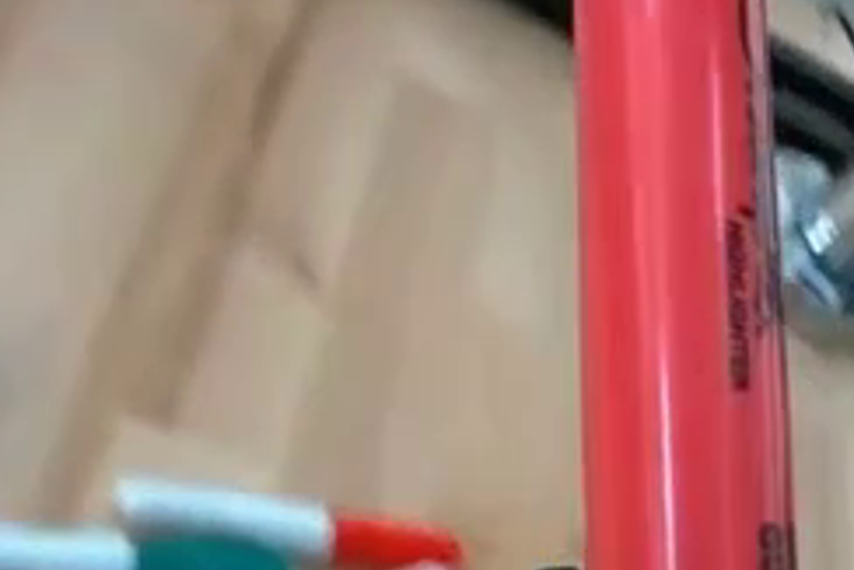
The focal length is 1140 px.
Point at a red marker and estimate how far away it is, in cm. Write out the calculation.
Pixel: (687, 319)
Opposite edges: (581, 357), (781, 347)
Apparent span = sqrt((781 - 581)**2 + (357 - 347)**2) = 200 px
True span ~ 1.7 cm
Depth = focal length * true span / apparent span = 1140 * 1.7 / 200 = 9.7 cm
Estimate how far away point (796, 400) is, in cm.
44.7
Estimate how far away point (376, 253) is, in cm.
37.0
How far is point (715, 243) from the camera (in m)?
0.094
